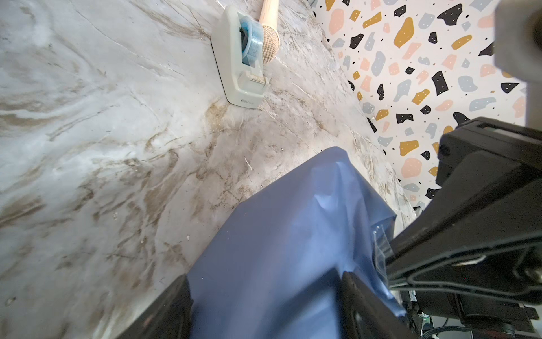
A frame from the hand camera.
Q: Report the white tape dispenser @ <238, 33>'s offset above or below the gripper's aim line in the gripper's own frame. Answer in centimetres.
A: Up 13.6 centimetres
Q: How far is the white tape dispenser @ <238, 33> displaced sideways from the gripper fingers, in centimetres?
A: Left 3.5 centimetres
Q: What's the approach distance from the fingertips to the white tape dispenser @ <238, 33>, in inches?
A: 9.5 inches
